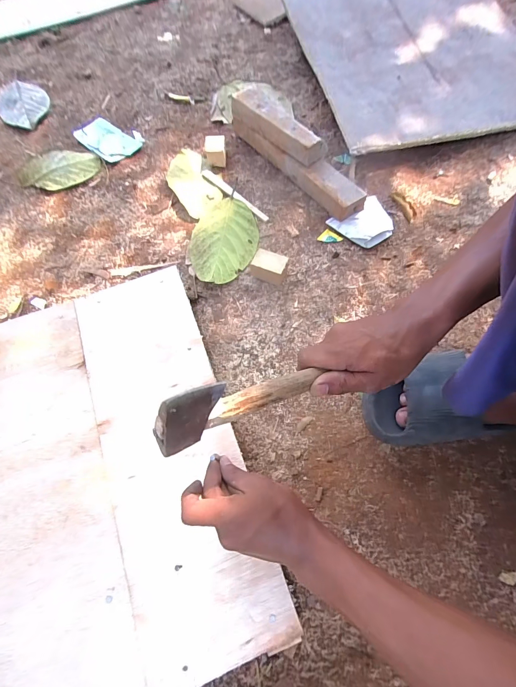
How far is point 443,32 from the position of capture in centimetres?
76.1

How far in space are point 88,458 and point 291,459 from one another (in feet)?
0.856

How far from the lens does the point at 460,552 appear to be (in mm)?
401

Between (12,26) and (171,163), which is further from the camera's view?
(12,26)

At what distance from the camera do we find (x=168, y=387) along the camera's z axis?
1.447ft

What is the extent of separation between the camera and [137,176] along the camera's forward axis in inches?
27.26

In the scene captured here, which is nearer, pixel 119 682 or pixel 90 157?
pixel 119 682

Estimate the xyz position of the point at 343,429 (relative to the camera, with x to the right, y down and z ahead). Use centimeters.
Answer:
(12.1, 12.3, 46.7)

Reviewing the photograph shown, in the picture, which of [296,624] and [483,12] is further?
[483,12]

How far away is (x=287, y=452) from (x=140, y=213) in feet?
1.729

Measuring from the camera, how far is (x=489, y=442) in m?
0.445

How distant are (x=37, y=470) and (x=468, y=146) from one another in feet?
3.051

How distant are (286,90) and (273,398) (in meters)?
0.827

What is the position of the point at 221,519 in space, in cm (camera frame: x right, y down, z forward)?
(-3.3, 16.0, 29.8)

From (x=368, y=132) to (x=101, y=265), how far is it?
0.572 metres

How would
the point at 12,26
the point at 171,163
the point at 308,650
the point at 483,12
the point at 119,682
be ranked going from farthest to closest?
the point at 12,26 → the point at 483,12 → the point at 171,163 → the point at 308,650 → the point at 119,682

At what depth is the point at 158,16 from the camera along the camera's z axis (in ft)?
3.073

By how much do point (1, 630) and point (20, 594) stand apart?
0.110ft

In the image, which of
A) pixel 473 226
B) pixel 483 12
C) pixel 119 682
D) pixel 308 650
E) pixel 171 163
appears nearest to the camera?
pixel 119 682

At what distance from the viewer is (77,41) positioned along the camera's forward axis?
0.895m

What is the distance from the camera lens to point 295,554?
304mm

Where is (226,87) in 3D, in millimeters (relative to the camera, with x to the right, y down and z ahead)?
(-74, -604, 774)

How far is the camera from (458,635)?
23.2 cm
